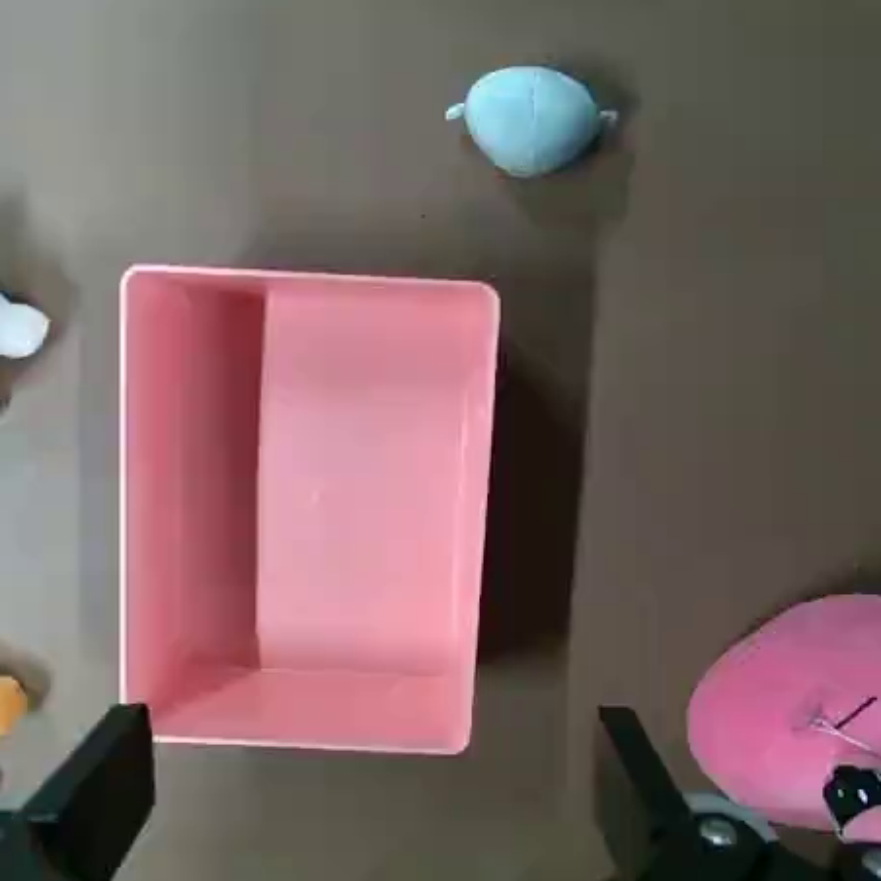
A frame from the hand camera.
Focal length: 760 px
- the small blue toy @ 531,115 ahead of fingertips along the gripper's pointing direction: 37 cm
- the small blue toy @ 531,115 L/R of the gripper: Right
